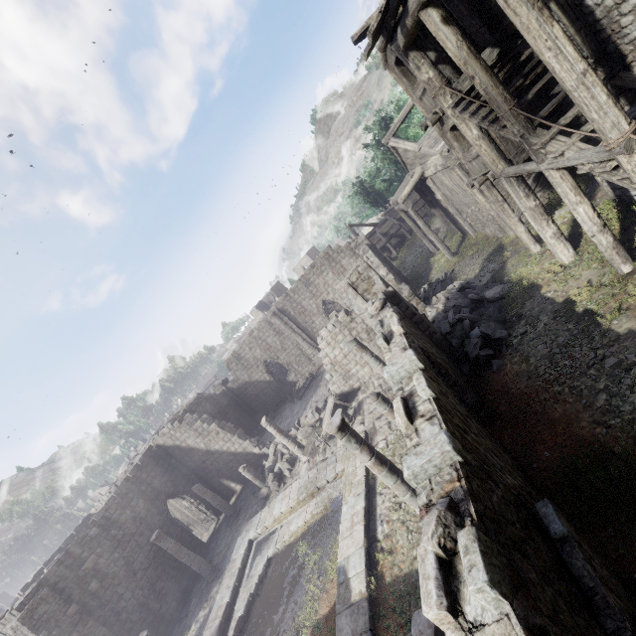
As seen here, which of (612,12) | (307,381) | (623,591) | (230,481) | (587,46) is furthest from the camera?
(307,381)

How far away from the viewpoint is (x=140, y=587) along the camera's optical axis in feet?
55.0

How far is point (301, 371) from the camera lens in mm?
30422

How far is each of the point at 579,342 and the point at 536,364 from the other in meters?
1.24

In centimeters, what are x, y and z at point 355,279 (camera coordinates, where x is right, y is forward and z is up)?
(145, 1241, 149)

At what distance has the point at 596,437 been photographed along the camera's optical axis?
668 cm

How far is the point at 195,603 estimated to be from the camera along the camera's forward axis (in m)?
16.6

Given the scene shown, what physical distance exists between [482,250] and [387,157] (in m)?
15.8

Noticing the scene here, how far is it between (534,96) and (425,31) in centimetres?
445

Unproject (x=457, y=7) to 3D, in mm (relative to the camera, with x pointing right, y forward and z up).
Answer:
(3979, 9062, 8850)

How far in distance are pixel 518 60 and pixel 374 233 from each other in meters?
35.3

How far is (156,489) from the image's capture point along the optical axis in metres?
20.8

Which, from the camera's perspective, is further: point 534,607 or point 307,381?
point 307,381

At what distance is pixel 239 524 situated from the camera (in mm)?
18953

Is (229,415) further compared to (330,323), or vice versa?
(229,415)

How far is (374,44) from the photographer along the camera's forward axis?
895 cm

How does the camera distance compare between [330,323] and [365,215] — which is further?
[365,215]

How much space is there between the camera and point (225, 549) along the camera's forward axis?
60.0 feet

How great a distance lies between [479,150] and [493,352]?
6688mm

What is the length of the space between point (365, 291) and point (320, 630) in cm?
1086

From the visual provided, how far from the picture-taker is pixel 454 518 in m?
3.38

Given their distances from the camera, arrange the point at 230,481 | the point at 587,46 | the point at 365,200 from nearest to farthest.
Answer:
the point at 587,46 < the point at 230,481 < the point at 365,200

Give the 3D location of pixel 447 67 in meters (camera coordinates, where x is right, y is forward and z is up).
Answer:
(3.86, 9.48, 7.48)
